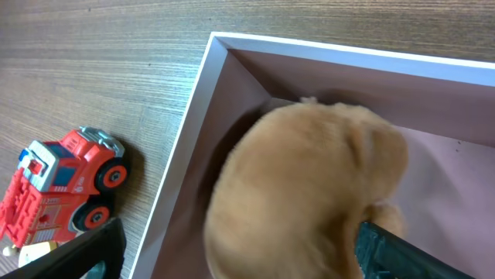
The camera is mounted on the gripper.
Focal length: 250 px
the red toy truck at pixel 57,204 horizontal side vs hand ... Left
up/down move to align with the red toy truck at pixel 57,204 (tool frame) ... 6 cm down
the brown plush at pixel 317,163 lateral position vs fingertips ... 3 cm to the right
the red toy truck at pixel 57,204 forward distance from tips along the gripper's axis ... 9 cm
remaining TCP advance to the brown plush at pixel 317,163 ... 2 cm
